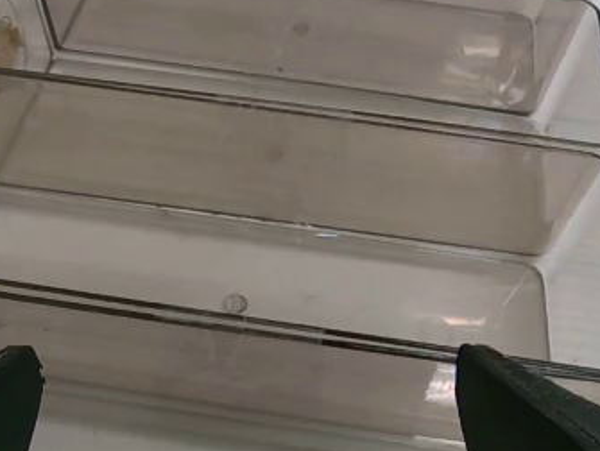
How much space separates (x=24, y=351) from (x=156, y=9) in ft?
0.799

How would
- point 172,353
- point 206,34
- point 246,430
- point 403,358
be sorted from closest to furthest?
point 403,358
point 172,353
point 246,430
point 206,34

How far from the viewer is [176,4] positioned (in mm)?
351

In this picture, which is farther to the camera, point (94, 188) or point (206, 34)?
point (206, 34)

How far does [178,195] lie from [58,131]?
0.166 ft

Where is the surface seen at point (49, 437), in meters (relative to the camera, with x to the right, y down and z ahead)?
(-0.080, 0.068, 0.215)

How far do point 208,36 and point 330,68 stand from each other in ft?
0.198

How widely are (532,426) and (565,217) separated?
161 millimetres

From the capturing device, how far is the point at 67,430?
0.711 ft

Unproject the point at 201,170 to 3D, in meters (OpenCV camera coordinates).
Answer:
(-0.036, -0.020, 0.257)

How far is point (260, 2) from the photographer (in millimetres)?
356

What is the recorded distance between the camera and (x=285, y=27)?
0.345 m

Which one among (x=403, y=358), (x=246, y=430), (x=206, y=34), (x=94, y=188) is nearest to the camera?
(x=403, y=358)

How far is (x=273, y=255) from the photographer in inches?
10.34

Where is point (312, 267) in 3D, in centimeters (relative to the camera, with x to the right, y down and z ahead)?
(0.4, 1.6, 26.0)

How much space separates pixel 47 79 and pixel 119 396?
105 millimetres

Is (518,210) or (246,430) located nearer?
(246,430)

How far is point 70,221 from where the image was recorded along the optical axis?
0.267 m

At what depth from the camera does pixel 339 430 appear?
8.76 inches

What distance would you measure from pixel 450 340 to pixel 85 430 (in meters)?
0.127

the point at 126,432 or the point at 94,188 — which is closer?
the point at 126,432

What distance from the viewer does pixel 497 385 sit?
0.404 ft

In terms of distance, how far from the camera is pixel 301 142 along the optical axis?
0.237 meters
